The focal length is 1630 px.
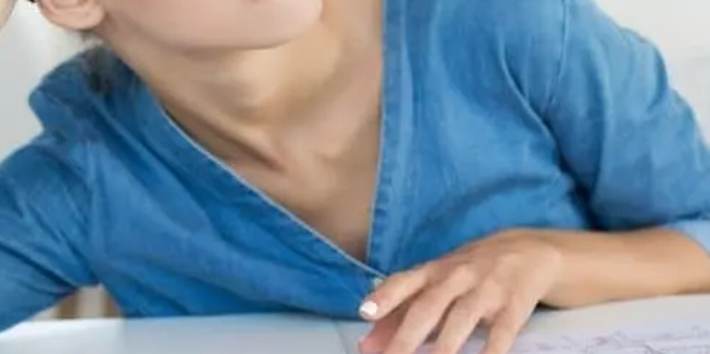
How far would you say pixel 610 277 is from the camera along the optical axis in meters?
1.20

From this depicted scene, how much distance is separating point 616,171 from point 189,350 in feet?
1.25

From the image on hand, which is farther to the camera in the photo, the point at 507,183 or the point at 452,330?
the point at 507,183

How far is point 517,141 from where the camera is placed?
1.30m

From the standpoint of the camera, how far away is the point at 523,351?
41.9 inches

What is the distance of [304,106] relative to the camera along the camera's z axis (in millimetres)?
1305

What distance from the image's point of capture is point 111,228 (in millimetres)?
1296

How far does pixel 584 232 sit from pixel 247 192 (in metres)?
0.26

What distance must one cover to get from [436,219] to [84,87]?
0.31 m

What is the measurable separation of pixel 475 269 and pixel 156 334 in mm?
246

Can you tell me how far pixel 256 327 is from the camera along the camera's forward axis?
3.98ft

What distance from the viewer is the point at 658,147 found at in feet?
4.24

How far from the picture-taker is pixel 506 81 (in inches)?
50.0

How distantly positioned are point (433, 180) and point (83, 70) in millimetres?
321

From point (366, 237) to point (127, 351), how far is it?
9.6 inches

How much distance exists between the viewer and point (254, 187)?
1276 mm

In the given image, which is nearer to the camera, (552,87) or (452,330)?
(452,330)

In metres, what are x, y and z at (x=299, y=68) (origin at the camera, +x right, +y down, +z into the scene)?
(-0.04, -0.09, 1.30)

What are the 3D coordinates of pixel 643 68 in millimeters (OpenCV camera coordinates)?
(231, -87, 1310)

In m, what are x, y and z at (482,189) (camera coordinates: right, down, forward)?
(0.10, 0.01, 1.29)

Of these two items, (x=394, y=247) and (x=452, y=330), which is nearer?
(x=452, y=330)
